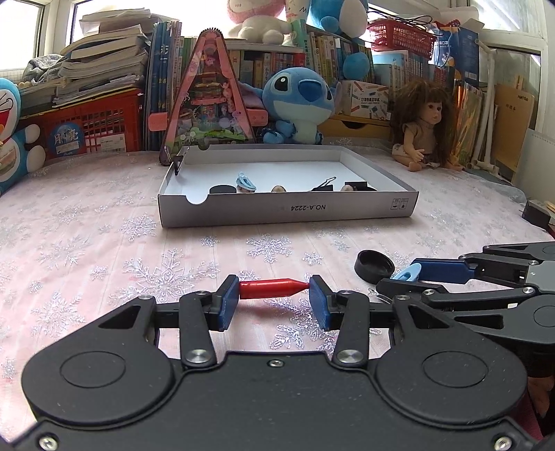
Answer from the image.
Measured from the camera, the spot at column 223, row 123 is 44.1 cm away.
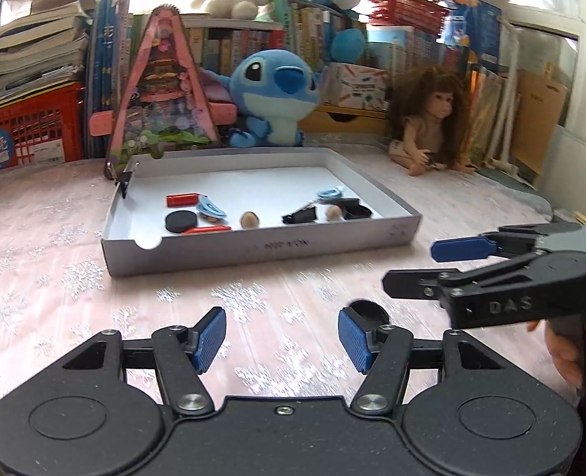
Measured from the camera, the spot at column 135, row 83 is 33.1 cm away.
